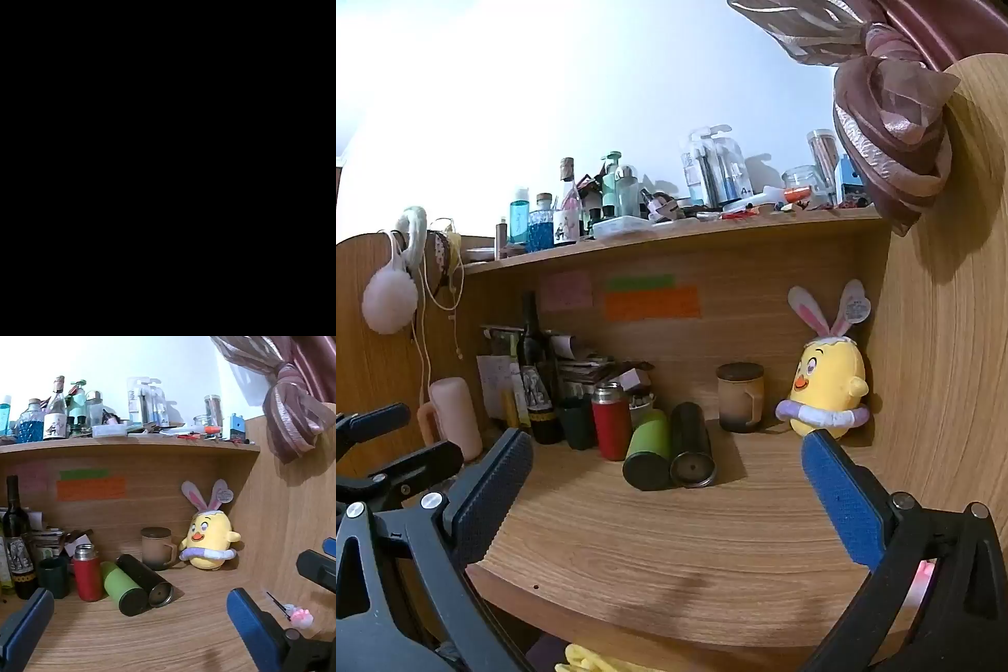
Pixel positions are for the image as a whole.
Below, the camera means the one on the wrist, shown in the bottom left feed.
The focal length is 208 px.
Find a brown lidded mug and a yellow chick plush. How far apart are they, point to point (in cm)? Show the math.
Brown lidded mug: pixel (157, 547), depth ≈ 59.6 cm
Yellow chick plush: pixel (209, 537), depth ≈ 56.7 cm
Difference in the image plane ≈ 15.1 cm
Depth difference = 59.6 − 56.7 = 2.9 cm
Straight-line distance = √(difference in the image plane² + depth difference²) = √(15.1² + 2.9²) = 15.4 cm
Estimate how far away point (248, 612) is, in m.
0.083
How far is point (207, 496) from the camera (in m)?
0.691
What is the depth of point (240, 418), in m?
0.479
